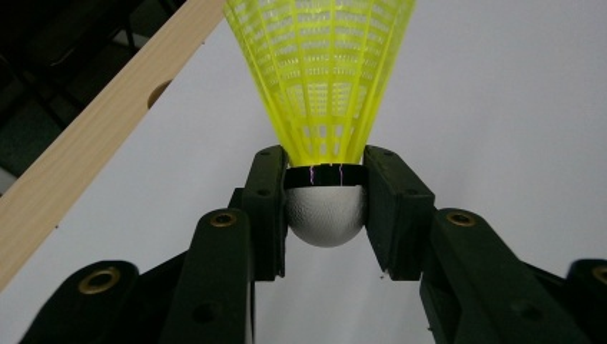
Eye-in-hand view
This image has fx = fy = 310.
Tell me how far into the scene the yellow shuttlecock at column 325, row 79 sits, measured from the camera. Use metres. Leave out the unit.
0.078
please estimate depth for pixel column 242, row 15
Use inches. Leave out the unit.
3.1
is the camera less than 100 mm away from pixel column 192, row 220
no
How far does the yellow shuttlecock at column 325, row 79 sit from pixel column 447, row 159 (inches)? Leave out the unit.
6.4
